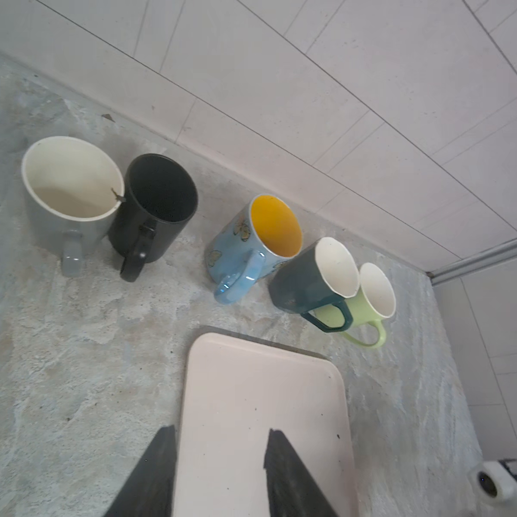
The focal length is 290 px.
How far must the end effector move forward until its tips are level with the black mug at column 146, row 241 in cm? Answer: about 21.4 cm
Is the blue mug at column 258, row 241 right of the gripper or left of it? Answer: right
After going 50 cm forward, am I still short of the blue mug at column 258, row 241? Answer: no
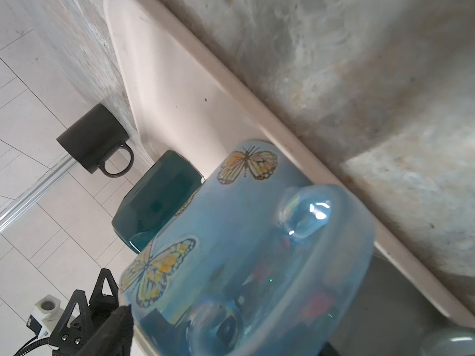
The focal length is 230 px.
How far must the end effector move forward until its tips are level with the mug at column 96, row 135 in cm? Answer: about 34.2 cm
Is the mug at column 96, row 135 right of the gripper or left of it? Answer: left
